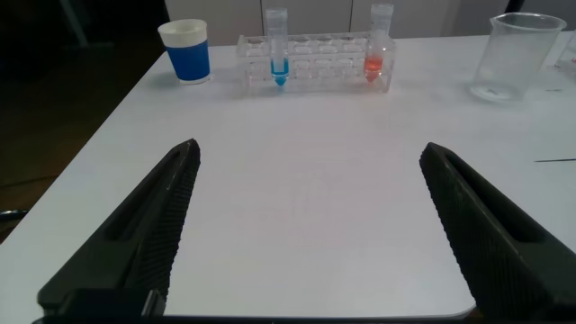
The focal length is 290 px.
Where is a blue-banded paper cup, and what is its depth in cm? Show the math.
Pixel: (183, 32)
Endpoints: (181, 20), (186, 83)
Size in pixels = sqrt((186 - 181)^2 + (83 - 20)^2) = 63 px
Real size ≈ 10.5 cm
Depth = focal length * real size / size in pixels = 290 * 10.5 / 63 = 48.3 cm
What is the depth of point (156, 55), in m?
2.65
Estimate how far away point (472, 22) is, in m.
1.18
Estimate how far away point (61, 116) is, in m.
1.93
